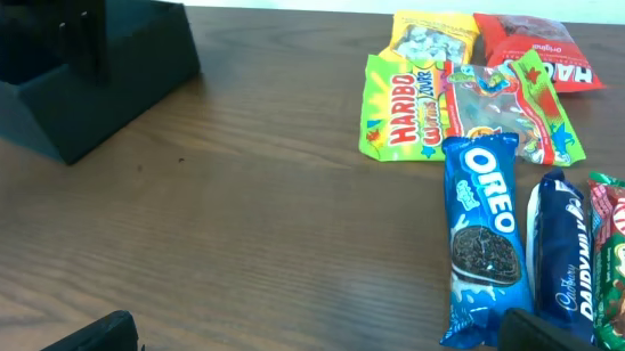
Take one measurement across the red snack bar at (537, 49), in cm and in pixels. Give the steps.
Real size ≈ 13.3 cm
Edges: (479, 27), (592, 70)
Size in the image = √((592 - 479)² + (70 - 27)²) = 121 px
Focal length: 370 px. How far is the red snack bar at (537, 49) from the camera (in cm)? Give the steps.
Distance from the camera = focal length · real size / size in the image = 370 · 13.3 / 121 = 40.7 cm
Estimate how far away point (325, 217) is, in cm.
29.2
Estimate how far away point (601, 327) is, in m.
0.21
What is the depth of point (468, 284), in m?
0.20
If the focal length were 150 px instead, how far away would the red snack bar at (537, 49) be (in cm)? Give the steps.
Distance from the camera = focal length · real size / size in the image = 150 · 13.3 / 121 = 16.5 cm
